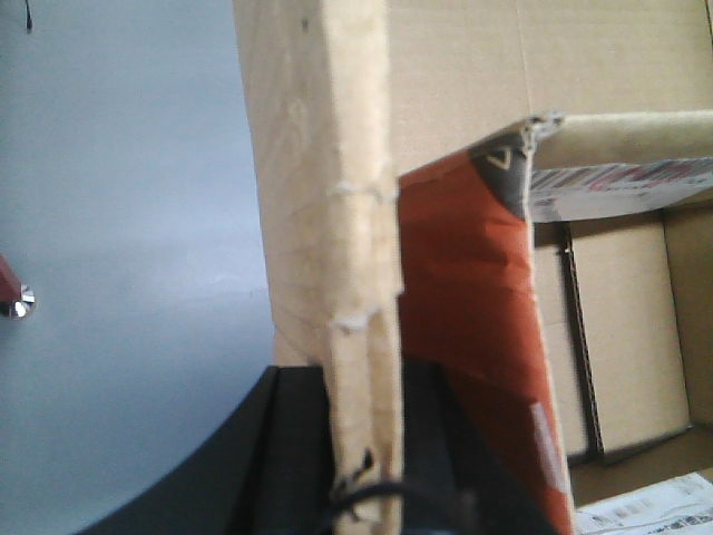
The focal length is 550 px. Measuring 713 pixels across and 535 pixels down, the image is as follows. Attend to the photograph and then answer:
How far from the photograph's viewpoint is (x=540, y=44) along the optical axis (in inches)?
12.13

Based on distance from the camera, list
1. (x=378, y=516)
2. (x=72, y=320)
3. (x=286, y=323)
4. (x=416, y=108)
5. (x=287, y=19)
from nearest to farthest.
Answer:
(x=378, y=516), (x=287, y=19), (x=286, y=323), (x=416, y=108), (x=72, y=320)

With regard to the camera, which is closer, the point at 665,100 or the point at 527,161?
the point at 527,161

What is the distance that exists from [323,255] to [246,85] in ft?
0.399

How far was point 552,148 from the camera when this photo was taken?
0.466ft

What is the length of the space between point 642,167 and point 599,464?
0.193 m

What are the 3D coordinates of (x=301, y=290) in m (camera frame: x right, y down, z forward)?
(-0.009, 0.011, 0.121)

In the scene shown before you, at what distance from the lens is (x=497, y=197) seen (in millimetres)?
111

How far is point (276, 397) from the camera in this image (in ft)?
0.324

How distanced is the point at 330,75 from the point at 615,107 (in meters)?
0.275

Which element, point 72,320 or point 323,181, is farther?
point 72,320

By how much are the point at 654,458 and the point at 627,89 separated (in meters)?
0.203

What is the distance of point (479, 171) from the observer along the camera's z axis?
0.115 m

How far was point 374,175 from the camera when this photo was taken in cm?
8.4

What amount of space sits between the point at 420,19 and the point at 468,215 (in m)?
0.212

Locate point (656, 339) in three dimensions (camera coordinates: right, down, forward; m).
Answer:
(0.178, 0.055, 0.314)

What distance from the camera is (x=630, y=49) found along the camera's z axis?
0.318m

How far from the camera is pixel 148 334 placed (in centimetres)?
123.8

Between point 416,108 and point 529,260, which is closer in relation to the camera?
point 529,260

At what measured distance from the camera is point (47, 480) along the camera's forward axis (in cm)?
112.6

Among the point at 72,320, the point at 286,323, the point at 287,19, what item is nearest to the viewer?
the point at 287,19

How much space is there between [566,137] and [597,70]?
0.205 metres

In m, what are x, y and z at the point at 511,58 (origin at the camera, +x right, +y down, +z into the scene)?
(0.092, -0.101, 0.303)
